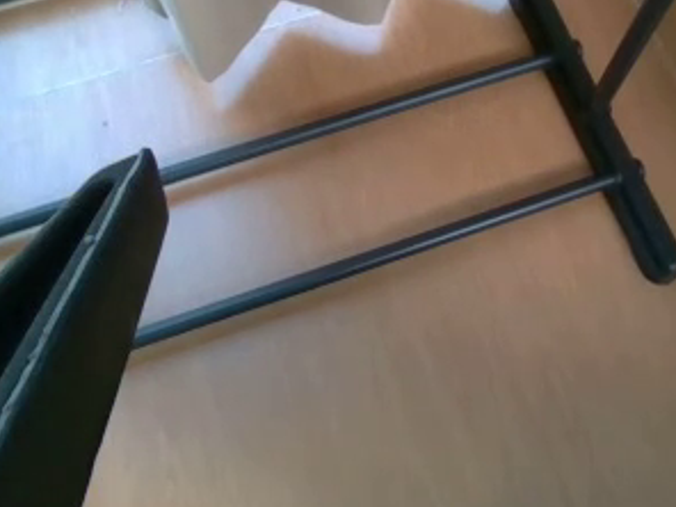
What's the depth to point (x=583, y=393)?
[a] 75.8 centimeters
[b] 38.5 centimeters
a
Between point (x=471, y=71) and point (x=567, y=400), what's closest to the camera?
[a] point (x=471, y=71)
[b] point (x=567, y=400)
b
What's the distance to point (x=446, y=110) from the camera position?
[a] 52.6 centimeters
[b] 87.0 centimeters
b
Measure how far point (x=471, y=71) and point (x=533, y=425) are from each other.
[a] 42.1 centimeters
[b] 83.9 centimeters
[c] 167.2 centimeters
a
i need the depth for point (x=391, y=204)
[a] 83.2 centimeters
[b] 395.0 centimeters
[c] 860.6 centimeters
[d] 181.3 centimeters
a
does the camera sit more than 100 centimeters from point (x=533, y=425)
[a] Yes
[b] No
b
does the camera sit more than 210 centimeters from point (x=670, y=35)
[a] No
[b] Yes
a
